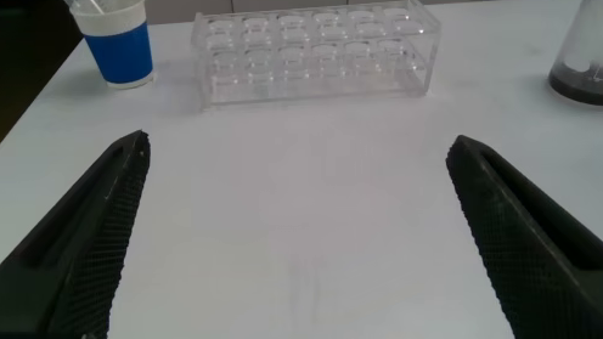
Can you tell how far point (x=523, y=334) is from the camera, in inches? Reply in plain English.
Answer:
Maybe 3.4 inches.
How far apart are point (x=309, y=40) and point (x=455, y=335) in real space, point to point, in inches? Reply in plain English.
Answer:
Close to 11.1 inches.
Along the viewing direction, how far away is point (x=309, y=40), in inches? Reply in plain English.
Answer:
15.3 inches, roughly.
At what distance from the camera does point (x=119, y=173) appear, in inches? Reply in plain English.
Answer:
About 3.6 inches from the camera.
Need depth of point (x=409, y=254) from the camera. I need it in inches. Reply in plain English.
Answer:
10.8 inches from the camera.
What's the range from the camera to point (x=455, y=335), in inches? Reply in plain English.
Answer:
Somewhere near 9.1 inches.
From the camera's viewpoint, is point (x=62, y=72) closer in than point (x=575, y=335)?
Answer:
No.
